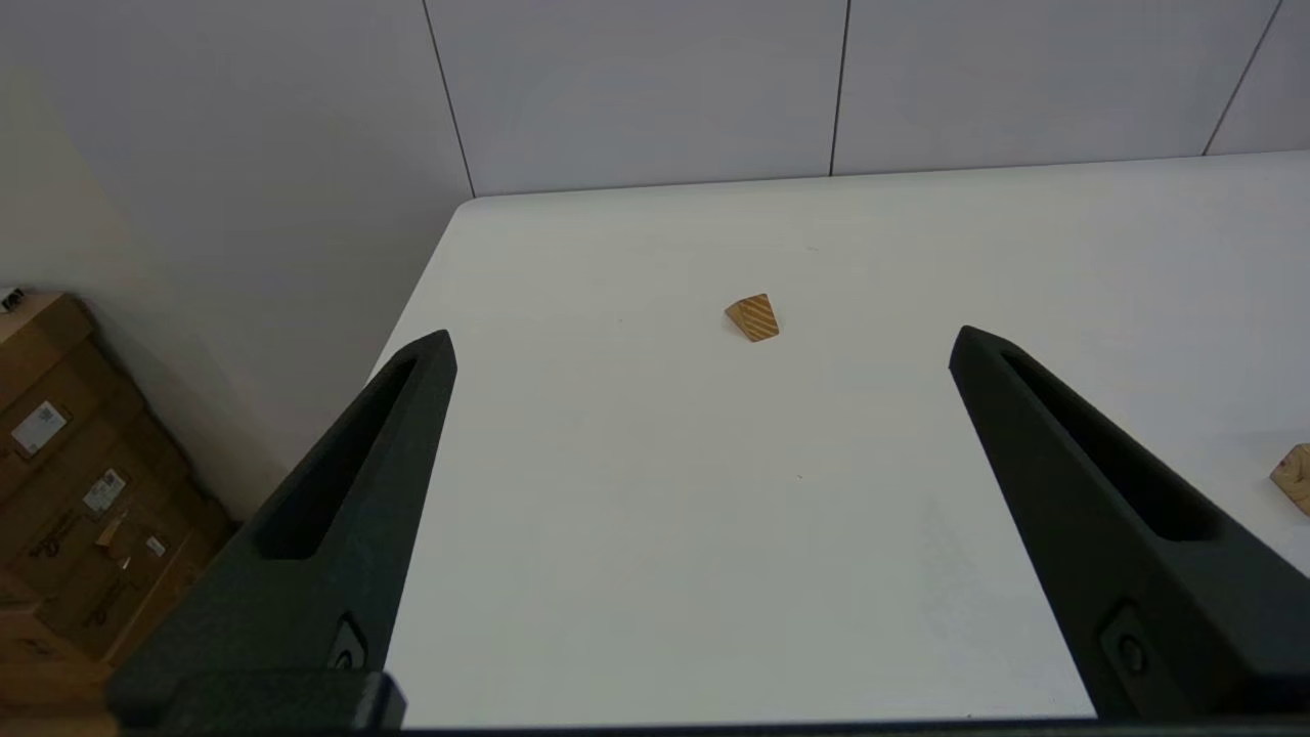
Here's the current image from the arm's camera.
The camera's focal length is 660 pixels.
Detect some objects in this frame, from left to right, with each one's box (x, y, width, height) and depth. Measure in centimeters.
brown cardboard box: [0, 293, 92, 116], 86.2 cm
brown cardboard box: [0, 341, 122, 159], 88.1 cm
brown cardboard box: [0, 382, 142, 224], 86.5 cm
brown cardboard box: [0, 413, 180, 185], 95.0 cm
brown cardboard box: [0, 662, 113, 50], 102.3 cm
brown cardboard box: [36, 551, 111, 110], 96.9 cm
brown cardboard box: [96, 504, 95, 86], 106.0 cm
brown cardboard box: [106, 532, 107, 133], 117.2 cm
brown cardboard box: [136, 419, 53, 90], 110.4 cm
brown cardboard box: [170, 482, 61, 68], 119.8 cm
small wooden block: [726, 294, 54, 48], 52.7 cm

